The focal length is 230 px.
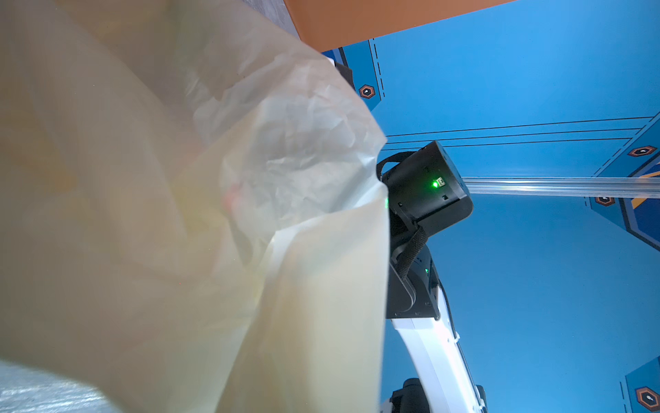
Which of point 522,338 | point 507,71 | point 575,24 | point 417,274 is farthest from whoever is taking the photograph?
point 522,338

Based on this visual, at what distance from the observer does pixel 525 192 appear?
81.4 centimetres

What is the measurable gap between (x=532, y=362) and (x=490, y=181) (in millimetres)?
533

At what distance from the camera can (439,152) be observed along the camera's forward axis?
19.2 cm

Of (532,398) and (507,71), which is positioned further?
(532,398)

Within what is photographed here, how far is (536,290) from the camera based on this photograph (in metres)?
0.707

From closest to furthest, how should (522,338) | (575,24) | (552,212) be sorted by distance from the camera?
(575,24) < (522,338) < (552,212)

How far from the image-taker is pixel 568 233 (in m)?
0.730

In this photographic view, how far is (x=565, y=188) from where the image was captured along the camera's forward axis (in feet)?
2.488

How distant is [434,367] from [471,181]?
2.639 ft

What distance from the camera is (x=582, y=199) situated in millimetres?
748

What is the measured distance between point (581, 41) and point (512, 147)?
0.308m

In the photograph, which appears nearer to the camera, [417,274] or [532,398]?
[417,274]

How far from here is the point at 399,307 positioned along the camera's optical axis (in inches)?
8.63

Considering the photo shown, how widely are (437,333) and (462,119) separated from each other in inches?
24.46

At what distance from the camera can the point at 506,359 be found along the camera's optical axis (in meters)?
0.673

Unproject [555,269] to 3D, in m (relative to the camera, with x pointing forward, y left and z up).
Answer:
(0.708, -0.718, -0.191)

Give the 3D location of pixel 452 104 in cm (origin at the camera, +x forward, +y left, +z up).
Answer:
(62.7, -35.5, 24.9)

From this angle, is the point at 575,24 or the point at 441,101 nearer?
the point at 575,24

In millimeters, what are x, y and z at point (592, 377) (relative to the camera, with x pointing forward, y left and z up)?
(598, -700, -422)

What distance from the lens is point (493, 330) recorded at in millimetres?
709

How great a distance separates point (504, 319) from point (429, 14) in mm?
807

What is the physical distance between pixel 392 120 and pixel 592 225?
2.267 feet
